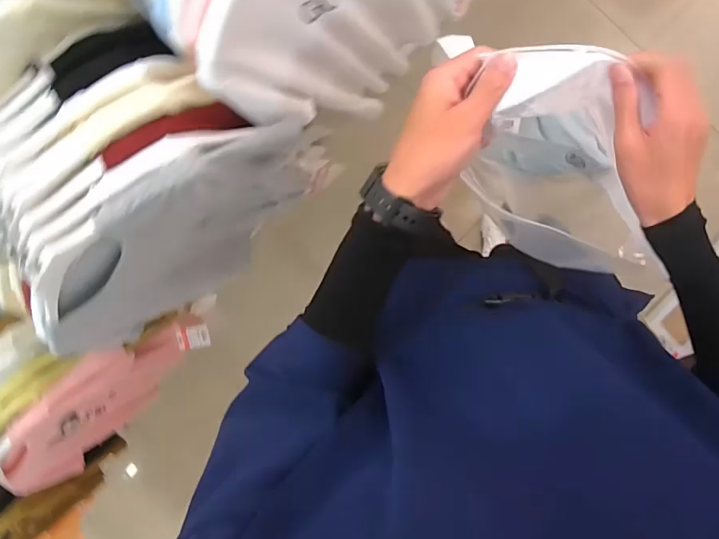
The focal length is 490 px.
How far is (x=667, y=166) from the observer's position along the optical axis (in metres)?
0.28

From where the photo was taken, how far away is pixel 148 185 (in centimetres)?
47.2

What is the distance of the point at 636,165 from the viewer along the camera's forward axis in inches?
11.54

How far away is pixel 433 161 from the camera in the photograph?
0.32 metres

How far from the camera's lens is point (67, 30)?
1.650ft

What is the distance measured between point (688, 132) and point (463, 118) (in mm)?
158

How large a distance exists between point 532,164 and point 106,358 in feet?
2.54

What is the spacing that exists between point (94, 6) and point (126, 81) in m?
0.13

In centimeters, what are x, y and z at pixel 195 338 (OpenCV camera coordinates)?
(-37.6, 15.7, 106.5)

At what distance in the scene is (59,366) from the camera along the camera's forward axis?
662 millimetres

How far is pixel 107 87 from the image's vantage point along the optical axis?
490mm

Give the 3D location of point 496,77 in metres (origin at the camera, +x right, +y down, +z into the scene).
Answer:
(0.091, -0.133, 0.310)

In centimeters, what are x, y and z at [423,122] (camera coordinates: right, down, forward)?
(4.2, -10.2, 32.7)

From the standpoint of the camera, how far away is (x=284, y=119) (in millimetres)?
598

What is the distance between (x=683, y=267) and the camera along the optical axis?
0.33 meters
